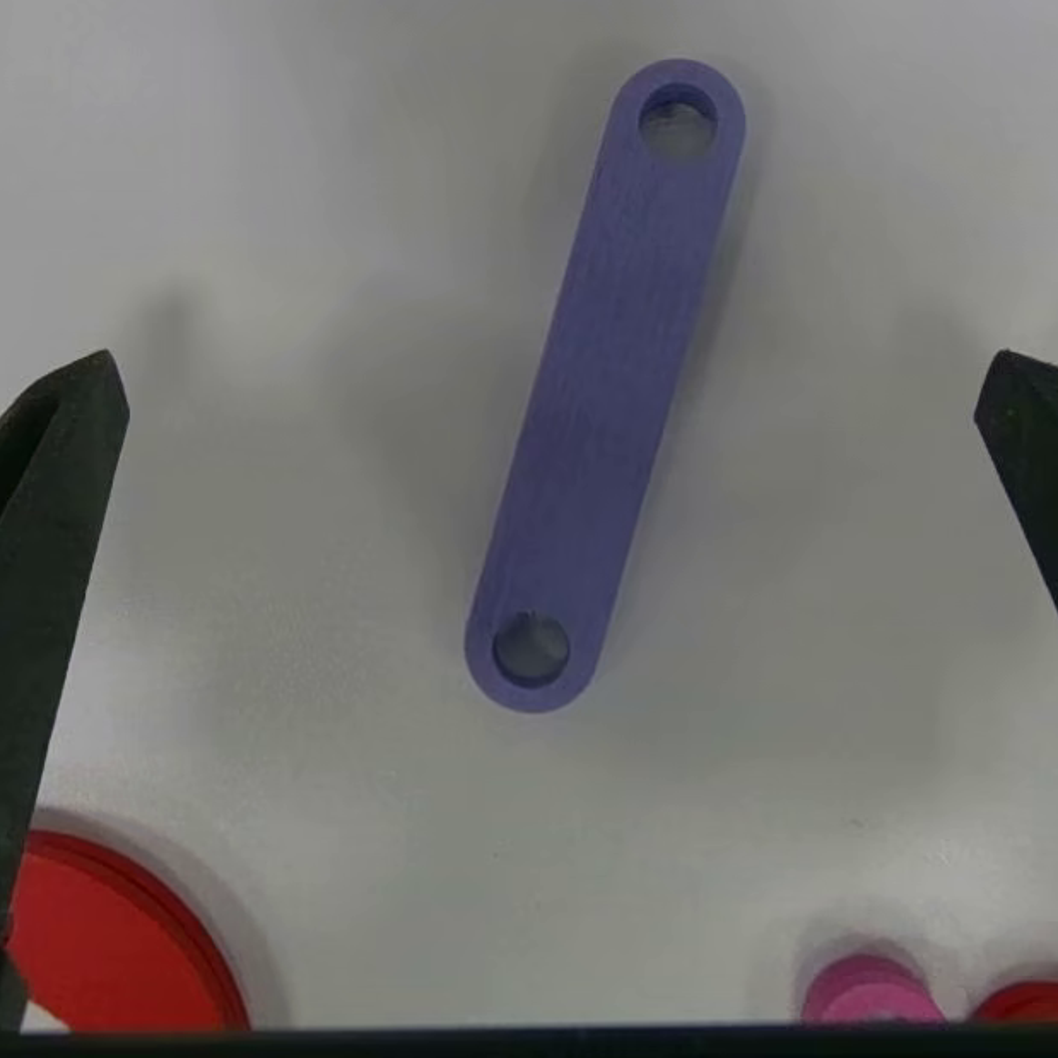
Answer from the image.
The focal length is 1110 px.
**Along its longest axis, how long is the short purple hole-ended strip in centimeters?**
8.8 cm

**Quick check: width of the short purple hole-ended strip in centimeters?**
1.8 cm

